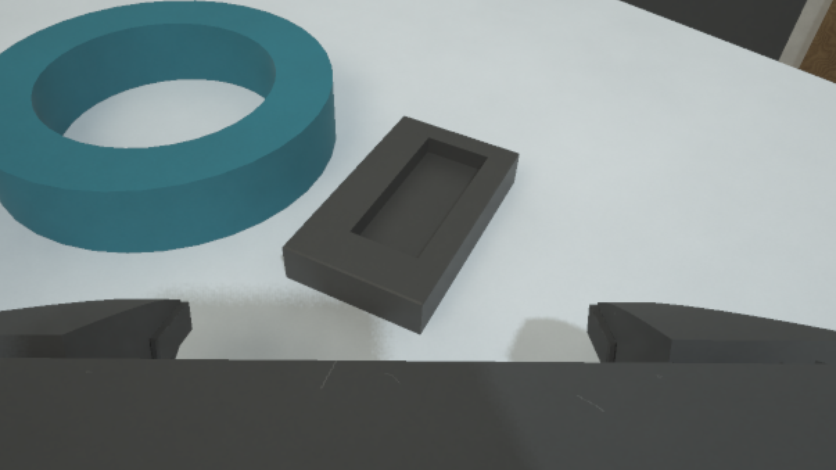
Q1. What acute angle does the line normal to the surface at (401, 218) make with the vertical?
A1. 0°

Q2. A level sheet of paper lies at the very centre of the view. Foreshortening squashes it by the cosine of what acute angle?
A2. 45°

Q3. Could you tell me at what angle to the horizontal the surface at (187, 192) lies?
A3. 90°

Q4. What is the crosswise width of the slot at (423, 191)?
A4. 2.2 cm

